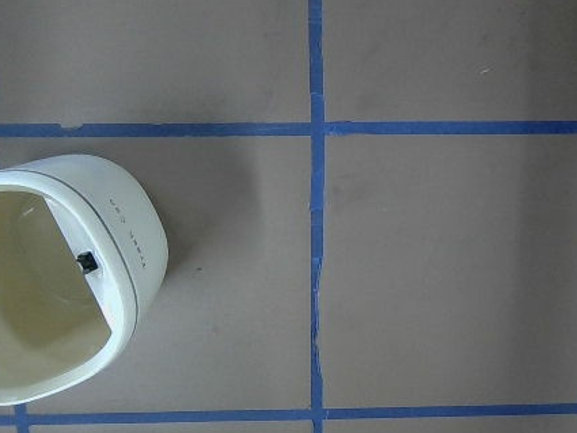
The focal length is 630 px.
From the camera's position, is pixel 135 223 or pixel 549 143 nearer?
pixel 135 223

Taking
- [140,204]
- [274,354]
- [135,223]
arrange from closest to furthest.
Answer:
[135,223] < [140,204] < [274,354]

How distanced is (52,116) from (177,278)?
5.99 inches

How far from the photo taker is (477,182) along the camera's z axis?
1.560ft

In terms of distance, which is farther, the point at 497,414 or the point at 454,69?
the point at 497,414

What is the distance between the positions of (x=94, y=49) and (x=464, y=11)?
26.9cm

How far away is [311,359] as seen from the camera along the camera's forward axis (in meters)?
0.515

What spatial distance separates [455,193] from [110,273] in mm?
262

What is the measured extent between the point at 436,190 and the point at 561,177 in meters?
0.098

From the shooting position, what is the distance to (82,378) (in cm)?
37.4

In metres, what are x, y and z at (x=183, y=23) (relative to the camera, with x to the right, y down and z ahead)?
(-0.074, -0.138, 0.458)

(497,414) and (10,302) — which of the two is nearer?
(10,302)

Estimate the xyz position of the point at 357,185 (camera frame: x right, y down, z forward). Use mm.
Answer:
(53, -24, 480)

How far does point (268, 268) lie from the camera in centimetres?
49.8

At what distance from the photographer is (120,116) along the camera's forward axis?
47.5 cm

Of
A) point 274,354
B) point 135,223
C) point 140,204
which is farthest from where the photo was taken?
point 274,354

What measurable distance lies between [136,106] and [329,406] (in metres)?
0.285

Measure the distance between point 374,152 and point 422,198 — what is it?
5.3 centimetres

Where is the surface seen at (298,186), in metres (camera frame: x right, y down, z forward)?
(0.007, -0.023, 0.482)

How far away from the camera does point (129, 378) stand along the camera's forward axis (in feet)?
1.719

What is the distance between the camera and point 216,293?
0.505 m

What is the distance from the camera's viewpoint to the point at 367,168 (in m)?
0.477

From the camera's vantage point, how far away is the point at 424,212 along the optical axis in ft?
1.584
